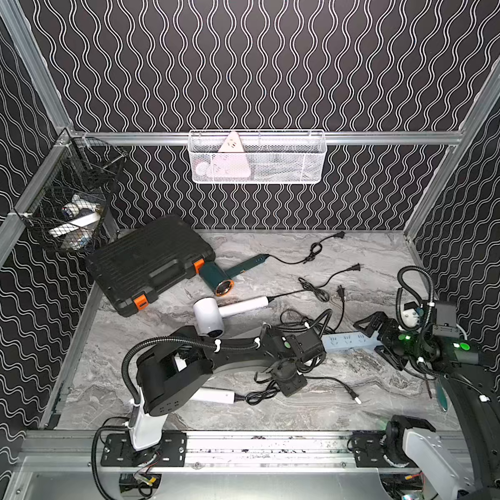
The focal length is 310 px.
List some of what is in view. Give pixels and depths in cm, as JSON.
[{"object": "upper dryer black cable", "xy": [318, 291], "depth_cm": 103.7}, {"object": "green dryer black cable", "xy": [316, 248], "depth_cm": 117.4}, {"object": "black wire basket", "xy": [65, 208], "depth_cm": 85.4}, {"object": "green hair dryer", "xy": [220, 280], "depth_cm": 99.4}, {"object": "pink triangular card", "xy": [231, 161], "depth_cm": 87.4}, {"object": "white items in basket", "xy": [82, 217], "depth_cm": 77.5}]
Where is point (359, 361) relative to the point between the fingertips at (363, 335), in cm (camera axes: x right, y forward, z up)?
2.7, 10.3, -9.7
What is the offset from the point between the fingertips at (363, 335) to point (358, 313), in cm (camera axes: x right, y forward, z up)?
6.1, 20.2, 2.3
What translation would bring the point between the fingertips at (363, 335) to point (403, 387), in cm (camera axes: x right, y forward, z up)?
13.4, 5.9, -15.6
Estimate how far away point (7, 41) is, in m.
0.72
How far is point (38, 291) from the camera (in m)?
0.82
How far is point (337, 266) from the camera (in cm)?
112.5
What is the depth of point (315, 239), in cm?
121.0
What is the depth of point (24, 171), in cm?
77.1
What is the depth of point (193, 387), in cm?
47.4
